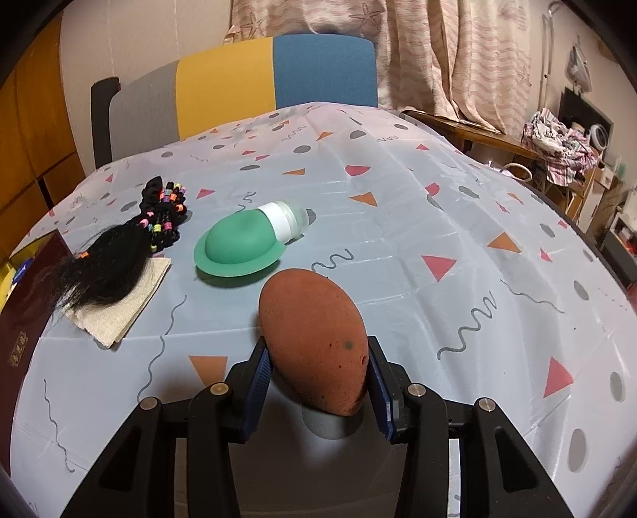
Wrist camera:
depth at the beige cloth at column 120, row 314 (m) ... 0.13
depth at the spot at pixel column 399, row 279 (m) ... 0.17
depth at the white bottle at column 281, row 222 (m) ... 0.18
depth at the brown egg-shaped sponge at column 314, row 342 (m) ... 0.10
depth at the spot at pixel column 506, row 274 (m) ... 0.16
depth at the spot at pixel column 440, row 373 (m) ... 0.11
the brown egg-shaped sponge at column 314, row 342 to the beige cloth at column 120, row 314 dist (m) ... 0.14
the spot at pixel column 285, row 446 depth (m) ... 0.09
